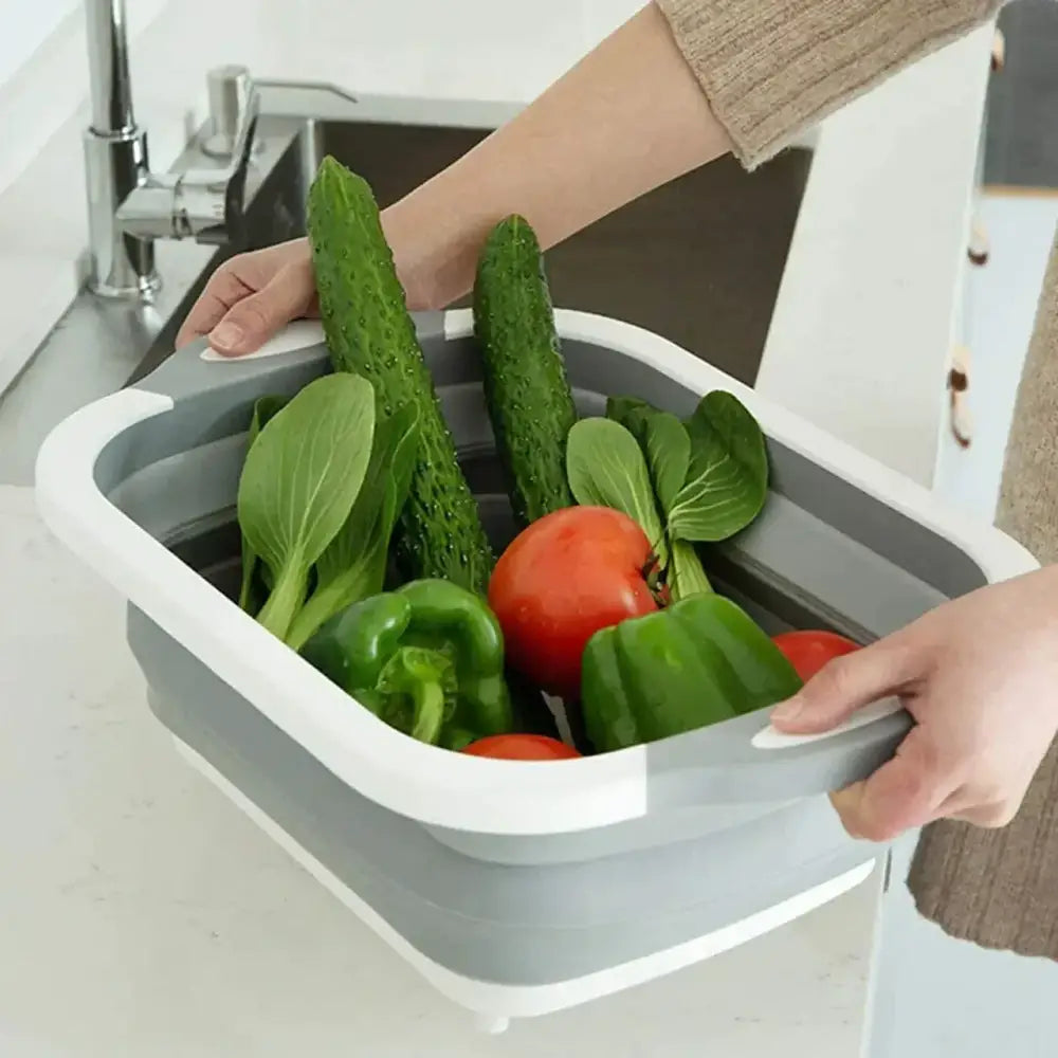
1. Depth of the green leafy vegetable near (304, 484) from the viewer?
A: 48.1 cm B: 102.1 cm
B: 102.1 cm
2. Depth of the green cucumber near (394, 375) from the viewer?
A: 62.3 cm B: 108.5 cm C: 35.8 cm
B: 108.5 cm
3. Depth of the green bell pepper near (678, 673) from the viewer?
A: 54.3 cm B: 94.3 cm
B: 94.3 cm
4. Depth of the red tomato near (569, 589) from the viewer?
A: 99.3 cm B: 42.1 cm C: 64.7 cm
A: 99.3 cm
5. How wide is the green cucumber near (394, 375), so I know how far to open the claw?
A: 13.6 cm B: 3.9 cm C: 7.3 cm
B: 3.9 cm
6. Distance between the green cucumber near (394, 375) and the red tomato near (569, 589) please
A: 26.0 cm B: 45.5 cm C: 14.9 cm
C: 14.9 cm
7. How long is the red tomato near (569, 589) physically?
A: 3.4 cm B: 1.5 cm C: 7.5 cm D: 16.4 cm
C: 7.5 cm
